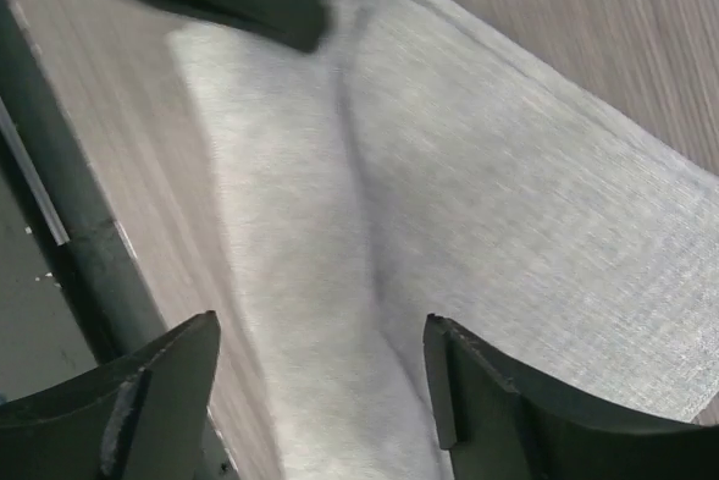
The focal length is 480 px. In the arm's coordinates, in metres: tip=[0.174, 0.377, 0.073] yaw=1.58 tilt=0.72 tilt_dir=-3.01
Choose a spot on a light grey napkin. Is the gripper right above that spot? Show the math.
Light grey napkin: pixel (410, 171)
Spot straight below the gripper: (338, 291)
Offset right in the image ~ 0.029 m
Offset up in the image ~ 0.051 m
Image right, in the arm's axes = (cos(yaw), sin(yaw)) = (cos(1.58), sin(1.58)) = (-0.009, 1.000)
Image up, in the arm's axes = (-sin(yaw), cos(yaw)) = (-1.000, -0.009)
Move = offset right * image right + offset up * image up = 0.029 * (-0.009, 1.000) + 0.051 * (-1.000, -0.009) = (-0.051, 0.029) m
Target = tip + move = (0.174, 0.377) + (-0.051, 0.029) = (0.123, 0.406) m
Distance to move = sqrt((-0.051)**2 + 0.029**2) = 0.059 m
Lined up (within 0.02 m)? 0.059 >= 0.02, so no
